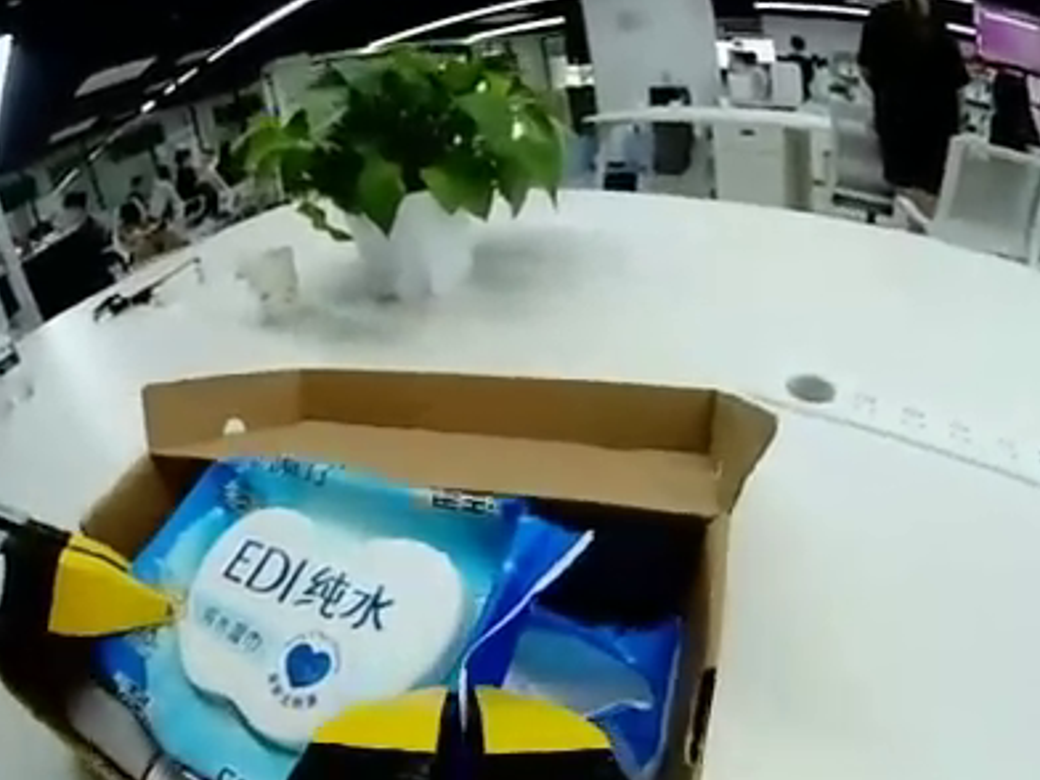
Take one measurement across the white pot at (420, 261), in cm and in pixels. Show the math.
Actual span ~ 13.7 cm
Edges: (365, 266), (472, 227)
Span in the image = sqrt((472 - 365)**2 + (266 - 227)**2) = 114 px
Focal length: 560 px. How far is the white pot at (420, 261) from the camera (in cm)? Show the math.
Distance from the camera = focal length * actual span / span in the image = 560 * 13.7 / 114 = 67.3 cm
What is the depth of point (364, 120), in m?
0.48
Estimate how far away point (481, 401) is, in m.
0.37
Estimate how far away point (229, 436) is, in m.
0.34
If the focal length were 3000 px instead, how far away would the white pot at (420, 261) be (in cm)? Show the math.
Distance from the camera = focal length * actual span / span in the image = 3000 * 13.7 / 114 = 360.5 cm
